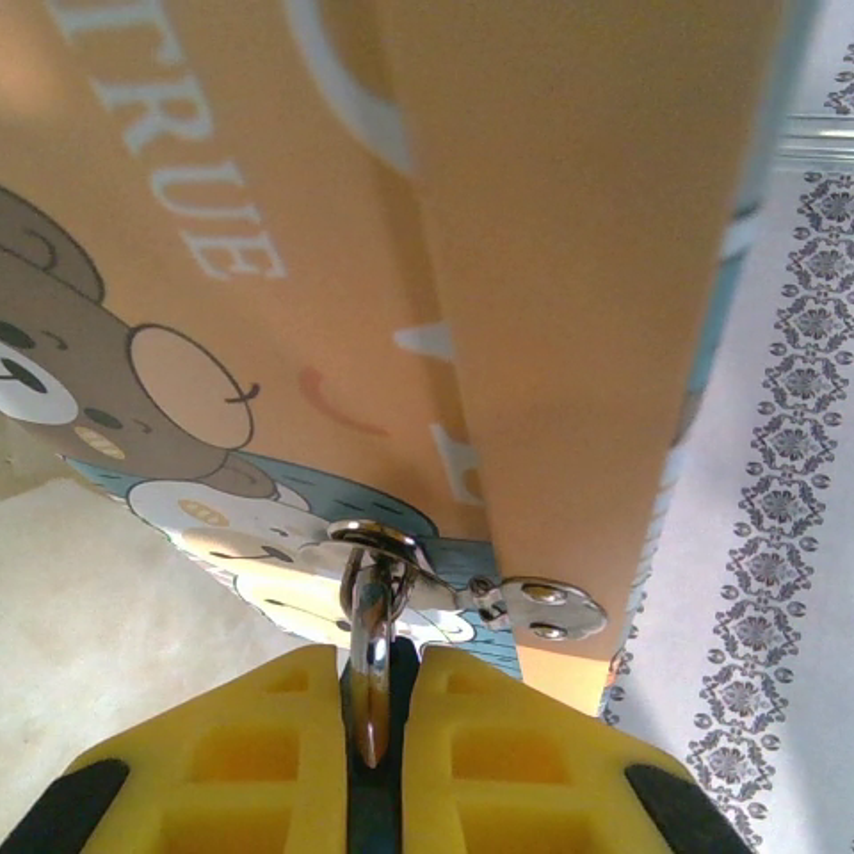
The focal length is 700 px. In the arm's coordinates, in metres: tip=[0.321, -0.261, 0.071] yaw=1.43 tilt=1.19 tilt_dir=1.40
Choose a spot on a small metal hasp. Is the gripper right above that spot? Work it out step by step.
Small metal hasp: at (550, 609)
Going straight down, the gripper lands at: (56, 583)
Offset right in the picture: about 0.005 m
Offset up in the picture: about 0.017 m (as if seen from straight overhead; perspective puts the point's pixel below the landing spot)
Picture right, in the arm's axes = (cos(yaw), sin(yaw)) = (cos(1.43), sin(1.43)) = (0.140, 0.990)
Picture up, in the arm's axes = (-sin(yaw), cos(yaw)) = (-0.990, 0.140)
Move = offset right * picture right + offset up * picture up = 0.005 * (0.140, 0.990) + 0.017 * (-0.990, 0.140) = (-0.016, 0.007) m
Target = tip + move = (0.321, -0.261) + (-0.016, 0.007) = (0.305, -0.254) m
Length of the move = sqrt((-0.016)^2 + 0.007^2) = 0.017 m
Lined up (within 0.02 m)? 0.017 < 0.02, so yes
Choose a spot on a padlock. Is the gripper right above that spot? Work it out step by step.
Padlock: at (370, 612)
Going straight down, the gripper lands at: (56, 583)
Offset right in the picture: about -0.009 m (as if seen from straight overhead; perspective puts the point's pixel right of the landing spot)
Offset up in the picture: about 0.021 m (as if seen from straight overhead; perspective puts the point's pixel below the landing spot)
Picture right, in the arm's axes = (cos(yaw), sin(yaw)) = (cos(1.43), sin(1.43)) = (0.140, 0.990)
Picture up, in the arm's axes = (-sin(yaw), cos(yaw)) = (-0.990, 0.140)
Move = offset right * picture right + offset up * picture up = -0.009 * (0.140, 0.990) + 0.021 * (-0.990, 0.140) = (-0.022, -0.006) m
Target = tip + move = (0.321, -0.261) + (-0.022, -0.006) = (0.299, -0.267) m
Length of the move = sqrt((-0.022)^2 + (-0.006)^2) = 0.023 m
Lined up (within 0.02 m)? 0.023 >= 0.02, so no
